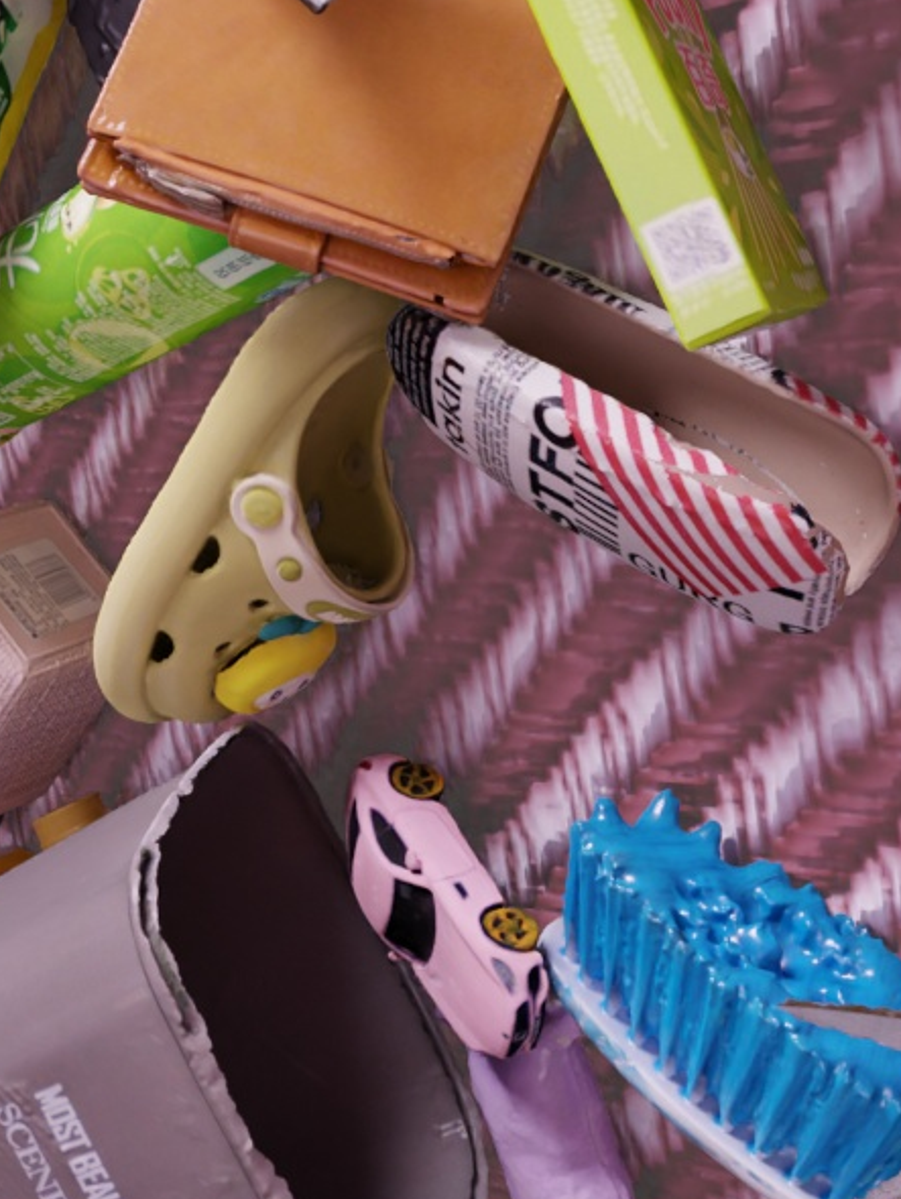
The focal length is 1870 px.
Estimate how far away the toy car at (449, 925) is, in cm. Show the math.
Edges: (353, 772), (535, 1044)
True size: about 11.3 cm
Size in pixels = sqrt((535 - 353)^2 + (1044 - 772)^2) = 327 px
Distance from the camera = focal length * true size / size in pixels = 1870 * 11.3 / 327 = 64.6 cm
